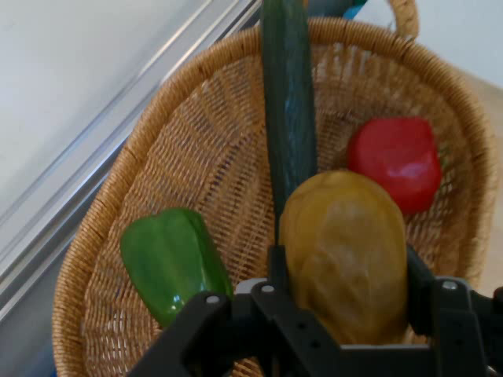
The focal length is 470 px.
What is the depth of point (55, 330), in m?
0.32
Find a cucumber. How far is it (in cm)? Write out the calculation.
Pixel: (289, 102)
Edges: (266, 120), (314, 117)
Span in pixels = √((314 - 266)² + (120 - 117)²) = 48 px
Actual span ≈ 3.7 cm
Depth = focal length · actual span / span in pixels = 470 · 3.7 / 48 = 36.2 cm
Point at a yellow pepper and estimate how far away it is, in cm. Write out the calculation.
Pixel: (346, 255)
Edges: (286, 258), (406, 257)
Span in pixels = √((406 - 286)² + (258 - 257)²) = 120 px
Actual span ≈ 4.0 cm
Depth = focal length · actual span / span in pixels = 470 · 4.0 / 120 = 15.7 cm
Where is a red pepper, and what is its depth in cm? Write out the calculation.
Pixel: (395, 160)
Edges: (364, 125), (438, 187)
Span in pixels = √((438 - 364)² + (187 - 125)²) = 97 px
Actual span ≈ 6.8 cm
Depth = focal length · actual span / span in pixels = 470 · 6.8 / 97 = 32.9 cm
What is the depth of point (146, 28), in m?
0.53
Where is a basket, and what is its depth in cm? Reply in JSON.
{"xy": [102, 213], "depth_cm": 35.9}
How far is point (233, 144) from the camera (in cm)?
43.7
